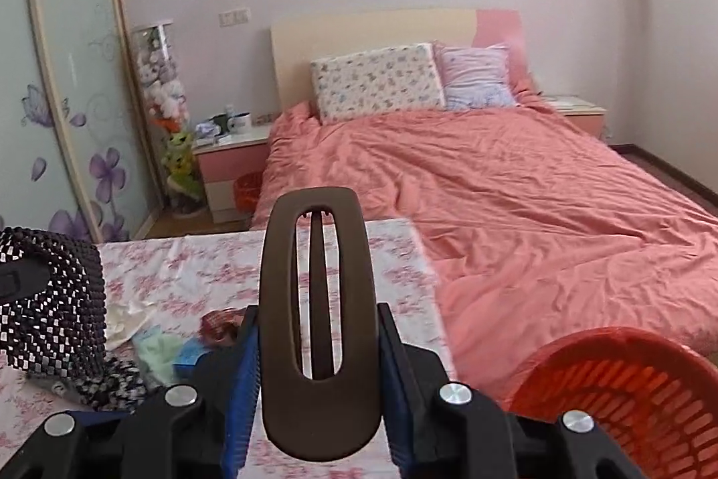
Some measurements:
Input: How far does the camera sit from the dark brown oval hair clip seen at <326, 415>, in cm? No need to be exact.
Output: 10
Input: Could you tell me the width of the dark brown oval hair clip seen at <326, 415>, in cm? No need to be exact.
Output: 3
